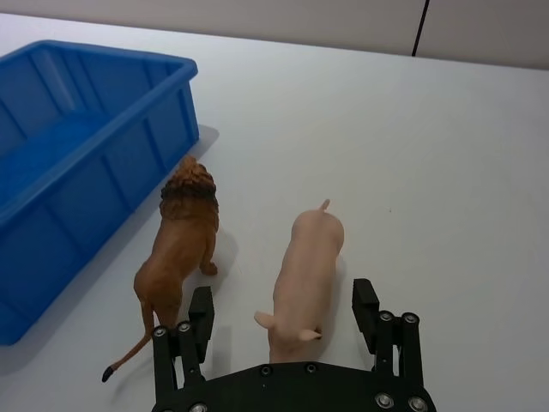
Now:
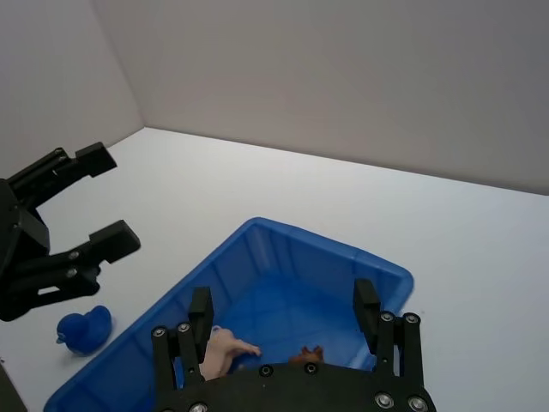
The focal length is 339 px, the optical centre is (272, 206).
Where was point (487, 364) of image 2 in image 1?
[268, 145]
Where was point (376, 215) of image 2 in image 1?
hidden
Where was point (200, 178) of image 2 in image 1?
out of view
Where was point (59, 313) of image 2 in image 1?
out of view
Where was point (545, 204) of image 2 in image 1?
[330, 48]
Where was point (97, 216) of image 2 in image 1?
out of view
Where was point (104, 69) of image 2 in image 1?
out of view
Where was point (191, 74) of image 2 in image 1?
out of view
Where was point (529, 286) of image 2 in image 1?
[309, 97]
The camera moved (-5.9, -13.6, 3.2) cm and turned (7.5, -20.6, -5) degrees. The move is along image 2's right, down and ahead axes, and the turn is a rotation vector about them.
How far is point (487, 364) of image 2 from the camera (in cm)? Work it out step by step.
In image 1: (268, 145)
Lens distortion: small
With the camera's turn undone = (268, 145) rotated by (-7.5, 20.6, 5) degrees = (398, 193)
Shift in y = 193 − 364 = -171 px
Pixels from centre = 193 − 206 = -13 px
Depth = (focal length × move down − pixels from centre × move ahead) / shift = (339 × (-13.6) − (-13) × 3.2) / (-171) = (-4610.4 − (-41.6)) / (-171) = -4568.8 / (-171) = 26.7 cm
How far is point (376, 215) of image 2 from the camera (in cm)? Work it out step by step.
In image 1: hidden, so can't triangulate
Depth ≈ 42.8 cm
